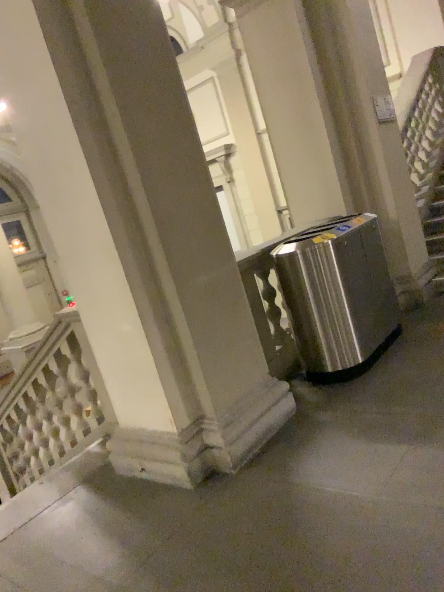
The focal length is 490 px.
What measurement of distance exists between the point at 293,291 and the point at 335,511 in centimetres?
159

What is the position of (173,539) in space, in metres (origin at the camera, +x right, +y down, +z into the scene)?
(-0.22, 1.15, 2.27)

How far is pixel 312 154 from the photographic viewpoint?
4.56 m

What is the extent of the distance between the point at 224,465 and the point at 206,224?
1354 mm

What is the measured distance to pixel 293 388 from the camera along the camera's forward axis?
3514 millimetres

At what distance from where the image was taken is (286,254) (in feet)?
10.9

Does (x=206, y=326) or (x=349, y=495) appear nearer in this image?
(x=349, y=495)

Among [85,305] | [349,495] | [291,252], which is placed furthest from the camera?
[291,252]

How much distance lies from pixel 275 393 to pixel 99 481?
1212mm

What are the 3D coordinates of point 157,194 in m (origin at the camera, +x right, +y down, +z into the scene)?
(-0.34, -0.51, 2.64)

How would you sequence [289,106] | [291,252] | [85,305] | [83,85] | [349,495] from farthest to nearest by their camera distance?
1. [289,106]
2. [291,252]
3. [85,305]
4. [83,85]
5. [349,495]

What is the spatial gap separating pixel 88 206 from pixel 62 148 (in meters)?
0.33

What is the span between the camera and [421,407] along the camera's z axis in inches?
108

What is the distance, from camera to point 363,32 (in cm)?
450

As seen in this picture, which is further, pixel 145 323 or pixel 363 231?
pixel 363 231

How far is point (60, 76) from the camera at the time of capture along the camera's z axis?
2.48 meters

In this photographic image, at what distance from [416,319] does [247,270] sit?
1585mm

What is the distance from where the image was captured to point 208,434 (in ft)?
8.96

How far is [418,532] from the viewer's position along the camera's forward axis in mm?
1860

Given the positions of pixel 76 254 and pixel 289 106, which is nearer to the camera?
pixel 76 254

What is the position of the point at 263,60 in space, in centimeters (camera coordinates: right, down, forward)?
(40, -212, 455)

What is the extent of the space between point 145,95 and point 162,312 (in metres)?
1.17

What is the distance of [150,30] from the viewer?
8.96 feet
